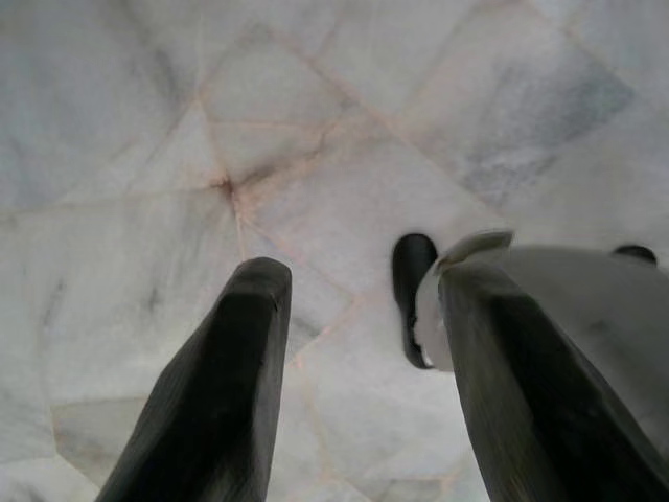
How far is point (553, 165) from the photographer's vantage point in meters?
0.611

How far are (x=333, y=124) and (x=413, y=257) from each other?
0.741ft

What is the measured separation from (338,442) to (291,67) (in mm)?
574

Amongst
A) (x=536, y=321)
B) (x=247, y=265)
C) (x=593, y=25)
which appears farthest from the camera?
(x=593, y=25)

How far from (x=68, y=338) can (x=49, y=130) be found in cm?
32.8

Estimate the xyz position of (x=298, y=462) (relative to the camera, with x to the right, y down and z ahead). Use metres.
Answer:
(-0.063, 0.332, 0.671)

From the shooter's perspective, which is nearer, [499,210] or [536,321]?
[536,321]

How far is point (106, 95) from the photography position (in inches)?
25.05

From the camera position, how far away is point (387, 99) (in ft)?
2.013

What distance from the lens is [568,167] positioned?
61.0 cm

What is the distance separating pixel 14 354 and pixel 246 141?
51.5 cm

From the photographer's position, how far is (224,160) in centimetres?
63.5

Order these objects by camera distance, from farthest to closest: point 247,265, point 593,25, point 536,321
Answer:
point 593,25, point 247,265, point 536,321

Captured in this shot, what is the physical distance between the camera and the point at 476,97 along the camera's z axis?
0.607 meters

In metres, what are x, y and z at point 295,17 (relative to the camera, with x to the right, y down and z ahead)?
(-0.062, -0.341, 0.610)

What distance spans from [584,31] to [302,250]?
0.509 metres

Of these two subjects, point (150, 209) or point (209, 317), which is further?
point (150, 209)

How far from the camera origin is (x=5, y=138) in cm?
65.1

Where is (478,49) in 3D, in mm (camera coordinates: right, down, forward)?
(199, -290, 601)

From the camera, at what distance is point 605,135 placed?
604mm

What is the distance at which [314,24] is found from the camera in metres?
0.609

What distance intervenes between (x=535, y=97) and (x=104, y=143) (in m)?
0.643
